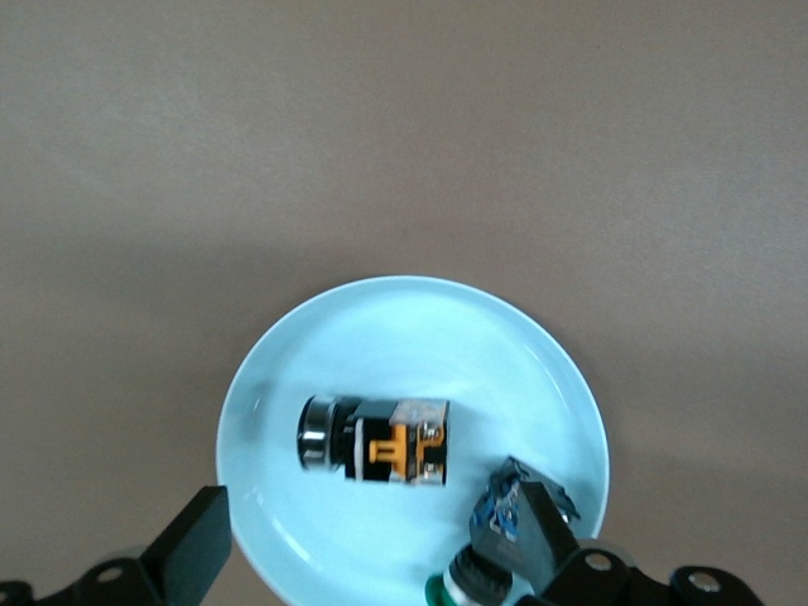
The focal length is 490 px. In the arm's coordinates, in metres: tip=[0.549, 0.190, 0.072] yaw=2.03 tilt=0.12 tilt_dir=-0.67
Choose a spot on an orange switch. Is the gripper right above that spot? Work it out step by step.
Orange switch: at (379, 439)
Spot straight below the gripper: (395, 439)
Gap right in the picture: about -0.007 m
Gap up in the picture: about 0.000 m
Picture right, in the arm's axes = (cos(yaw), sin(yaw)) = (cos(2.03), sin(2.03)) = (-0.443, 0.896)
Picture up, in the arm's axes = (-sin(yaw), cos(yaw)) = (-0.896, -0.443)
Move = gap right * picture right + gap up * picture up = -0.007 * (-0.443, 0.896) + 0.000 * (-0.896, -0.443) = (0.003, -0.006) m
Target = tip + move = (0.549, 0.190) + (0.003, -0.006) = (0.552, 0.184) m
Length of the move = sqrt(0.003^2 + (-0.006)^2) = 0.007 m
Lined up (within 0.02 m)? 0.007 < 0.02, so yes
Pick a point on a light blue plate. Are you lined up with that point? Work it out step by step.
Light blue plate: at (379, 328)
Spot straight below the gripper: (395, 439)
Gap right in the picture: about -0.011 m
Gap up in the picture: about 0.042 m
Picture right, in the arm's axes = (cos(yaw), sin(yaw)) = (cos(2.03), sin(2.03)) = (-0.443, 0.896)
Picture up, in the arm's axes = (-sin(yaw), cos(yaw)) = (-0.896, -0.443)
Move = gap right * picture right + gap up * picture up = -0.011 * (-0.443, 0.896) + 0.042 * (-0.896, -0.443) = (-0.033, -0.028) m
Target = tip + move = (0.549, 0.190) + (-0.033, -0.028) = (0.516, 0.162) m
Length of the move = sqrt((-0.033)^2 + (-0.028)^2) = 0.043 m
Lined up (within 0.02 m)? 0.043 >= 0.02, so no
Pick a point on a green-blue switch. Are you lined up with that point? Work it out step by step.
Green-blue switch: at (481, 577)
Spot straight below the gripper: (395, 439)
Gap right in the picture: about 0.037 m
Gap up in the picture: about -0.067 m
Picture right, in the arm's axes = (cos(yaw), sin(yaw)) = (cos(2.03), sin(2.03)) = (-0.443, 0.896)
Picture up, in the arm's axes = (-sin(yaw), cos(yaw)) = (-0.896, -0.443)
Move = gap right * picture right + gap up * picture up = 0.037 * (-0.443, 0.896) + (-0.067) * (-0.896, -0.443) = (0.044, 0.063) m
Target = tip + move = (0.549, 0.190) + (0.044, 0.063) = (0.593, 0.253) m
Length of the move = sqrt(0.044^2 + 0.063^2) = 0.077 m
Lined up (within 0.02 m)? 0.077 >= 0.02, so no
